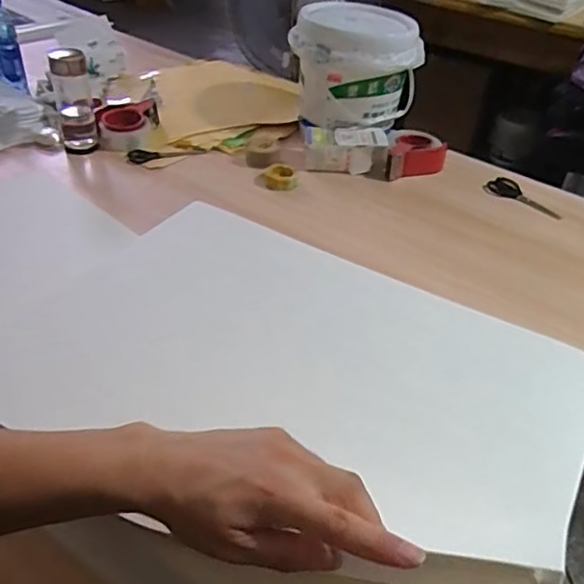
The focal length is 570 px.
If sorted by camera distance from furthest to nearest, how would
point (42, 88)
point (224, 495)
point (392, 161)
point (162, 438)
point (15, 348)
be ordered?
point (42, 88), point (392, 161), point (15, 348), point (162, 438), point (224, 495)

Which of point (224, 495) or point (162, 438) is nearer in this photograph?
point (224, 495)

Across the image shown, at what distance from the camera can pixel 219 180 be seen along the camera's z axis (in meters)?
1.143

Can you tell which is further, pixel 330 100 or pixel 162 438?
pixel 330 100

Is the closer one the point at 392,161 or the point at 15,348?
the point at 15,348

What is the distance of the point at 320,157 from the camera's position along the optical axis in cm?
116.3

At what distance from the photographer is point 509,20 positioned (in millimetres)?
2411

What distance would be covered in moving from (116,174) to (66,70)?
7.98 inches

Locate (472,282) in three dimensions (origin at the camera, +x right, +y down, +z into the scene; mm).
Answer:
(312, -17, 962)

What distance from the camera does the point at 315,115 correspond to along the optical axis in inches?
47.63

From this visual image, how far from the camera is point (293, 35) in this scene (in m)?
1.190

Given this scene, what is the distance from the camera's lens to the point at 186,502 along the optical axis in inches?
13.78

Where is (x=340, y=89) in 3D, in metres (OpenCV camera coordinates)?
(0.102, -0.415, 1.164)

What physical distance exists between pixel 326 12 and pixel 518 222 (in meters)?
0.617

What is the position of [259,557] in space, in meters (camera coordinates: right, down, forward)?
(-0.018, 0.157, 0.340)

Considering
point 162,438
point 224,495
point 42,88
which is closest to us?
point 224,495

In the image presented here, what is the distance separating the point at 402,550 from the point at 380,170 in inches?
39.29

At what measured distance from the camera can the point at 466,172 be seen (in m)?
1.217

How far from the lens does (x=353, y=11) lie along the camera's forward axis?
1263 millimetres

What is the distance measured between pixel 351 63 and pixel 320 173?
0.223 m

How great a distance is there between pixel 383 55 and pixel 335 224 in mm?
365

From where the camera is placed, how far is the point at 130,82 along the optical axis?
1421 mm

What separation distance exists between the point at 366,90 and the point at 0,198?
2.360 ft
